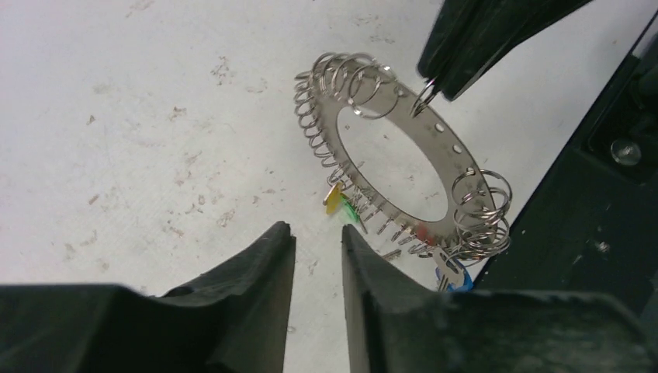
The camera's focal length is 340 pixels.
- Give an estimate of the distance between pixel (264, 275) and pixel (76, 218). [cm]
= 34.7
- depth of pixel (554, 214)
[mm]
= 335
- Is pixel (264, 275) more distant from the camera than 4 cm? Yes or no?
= Yes
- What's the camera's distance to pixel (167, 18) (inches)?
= 15.9
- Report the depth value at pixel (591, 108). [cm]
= 36.9
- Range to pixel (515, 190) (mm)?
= 343
